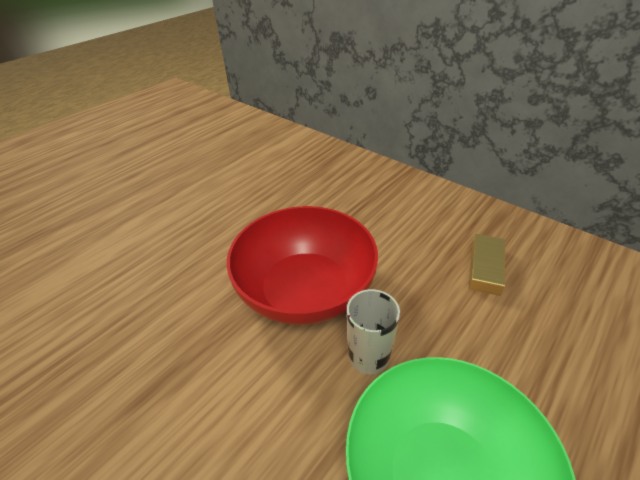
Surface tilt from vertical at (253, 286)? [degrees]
48 deg
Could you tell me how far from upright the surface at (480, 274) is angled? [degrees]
89 deg
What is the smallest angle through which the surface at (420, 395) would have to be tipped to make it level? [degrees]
37 deg
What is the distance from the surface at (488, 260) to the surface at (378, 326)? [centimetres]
15.7 cm
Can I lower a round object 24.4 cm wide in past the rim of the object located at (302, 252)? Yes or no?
no
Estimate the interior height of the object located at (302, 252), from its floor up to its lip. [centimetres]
4.7 cm
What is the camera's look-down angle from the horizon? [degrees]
43 deg
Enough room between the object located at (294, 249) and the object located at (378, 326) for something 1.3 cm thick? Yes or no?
no
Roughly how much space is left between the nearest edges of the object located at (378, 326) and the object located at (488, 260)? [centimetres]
11.8 cm
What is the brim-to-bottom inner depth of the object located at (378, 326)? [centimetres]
6.6 cm
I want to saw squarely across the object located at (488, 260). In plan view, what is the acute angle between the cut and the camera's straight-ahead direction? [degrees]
71 deg
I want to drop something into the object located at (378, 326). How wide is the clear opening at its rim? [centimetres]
4.0 cm
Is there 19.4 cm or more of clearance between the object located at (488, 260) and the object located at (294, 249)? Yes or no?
no
